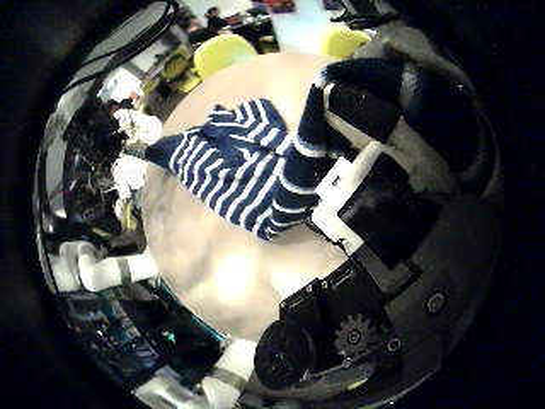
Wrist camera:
What depth would a depth sensor at the camera report for the striped garment at pixel 239,162 (mm)? Just the number.
Answer:
235
What depth would a depth sensor at the camera report for the surface at 269,87 (mm)? Just the number.
Answer:
280
What depth would a depth sensor at the camera report for the surface at 222,179 (mm)? Just the number.
Answer:
243
What depth would a depth sensor at the camera report for the surface at 312,261 (mm)? Just the number.
Answer:
200
What depth would a depth sensor at the camera report for the surface at 198,164 (mm)? Just the number.
Answer:
249
What depth would a depth sensor at the camera report for the surface at 198,307 (mm)? Just the number.
Answer:
239
how far away is the surface at 273,157 from the camera in this shot
Use mm. Just the number.
Answer:
220
